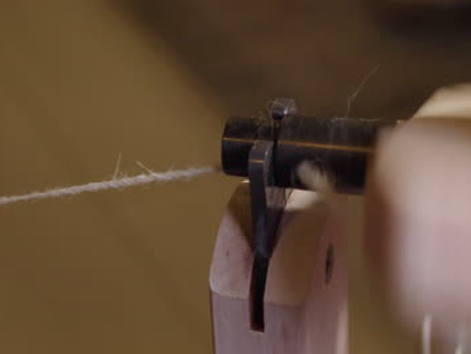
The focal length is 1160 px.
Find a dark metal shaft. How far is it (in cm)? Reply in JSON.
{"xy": [305, 145], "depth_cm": 37.7}
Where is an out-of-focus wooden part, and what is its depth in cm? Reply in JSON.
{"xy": [448, 217], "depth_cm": 31.8}
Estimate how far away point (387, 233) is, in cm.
32.7
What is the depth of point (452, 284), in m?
0.322
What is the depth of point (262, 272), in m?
0.391
